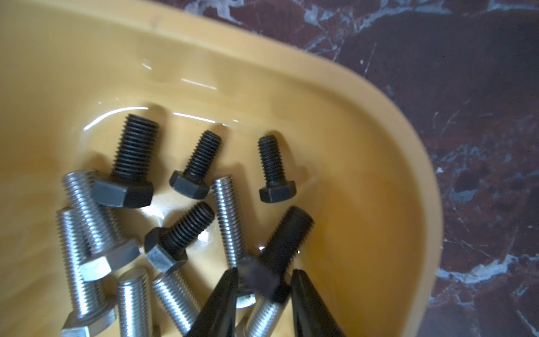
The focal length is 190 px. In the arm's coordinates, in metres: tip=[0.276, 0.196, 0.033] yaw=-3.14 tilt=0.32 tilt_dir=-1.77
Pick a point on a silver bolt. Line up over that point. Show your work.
Silver bolt: at (115, 249)
Spot straight below the gripper: (264, 277)
Gap right in the image ≈ -0.074 m
Gap up in the image ≈ 0.013 m
Image right, in the arm's axes = (cos(yaw), sin(yaw)) = (cos(-3.14), sin(-3.14)) = (-1.000, -0.002)
Image up, in the arm's axes = (-sin(yaw), cos(yaw)) = (0.002, -1.000)
Move = gap right × image right + gap up × image up = -0.074 × (-1.000, -0.002) + 0.013 × (0.002, -1.000) = (0.074, -0.013) m
New position = tip + move = (0.276, 0.196) + (0.074, -0.013) = (0.350, 0.183) m
Length of the move = √(0.074² + (-0.013)²) = 0.075 m
Lined up before moving (within 0.02 m)? 0.075 ≥ 0.02, so no
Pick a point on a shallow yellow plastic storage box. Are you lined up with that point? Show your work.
Shallow yellow plastic storage box: at (367, 267)
Spot straight below the gripper: (264, 277)
Gap right in the image ≈ 0.037 m
Gap up in the image ≈ 0.021 m
Image right, in the arm's axes = (cos(yaw), sin(yaw)) = (cos(-3.14), sin(-3.14)) = (-1.000, -0.002)
Image up, in the arm's axes = (-sin(yaw), cos(yaw)) = (0.002, -1.000)
Move = gap right × image right + gap up × image up = 0.037 × (-1.000, -0.002) + 0.021 × (0.002, -1.000) = (-0.037, -0.021) m
New position = tip + move = (0.276, 0.196) + (-0.037, -0.021) = (0.239, 0.175) m
Length of the move = √((-0.037)² + (-0.021)²) = 0.043 m
Lined up (within 0.02 m)? 0.043 ≥ 0.02, so no
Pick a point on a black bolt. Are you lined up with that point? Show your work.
Black bolt: at (278, 191)
Spot straight below the gripper: (264, 277)
Gap right in the image ≈ 0.007 m
Gap up in the image ≈ 0.040 m
Image right, in the arm's axes = (cos(yaw), sin(yaw)) = (cos(-3.14), sin(-3.14)) = (-1.000, -0.002)
Image up, in the arm's axes = (-sin(yaw), cos(yaw)) = (0.002, -1.000)
Move = gap right × image right + gap up × image up = 0.007 × (-1.000, -0.002) + 0.040 × (0.002, -1.000) = (-0.007, -0.040) m
New position = tip + move = (0.276, 0.196) + (-0.007, -0.040) = (0.269, 0.156) m
Length of the move = √((-0.007)² + (-0.040)²) = 0.041 m
Lined up (within 0.02 m)? 0.041 ≥ 0.02, so no
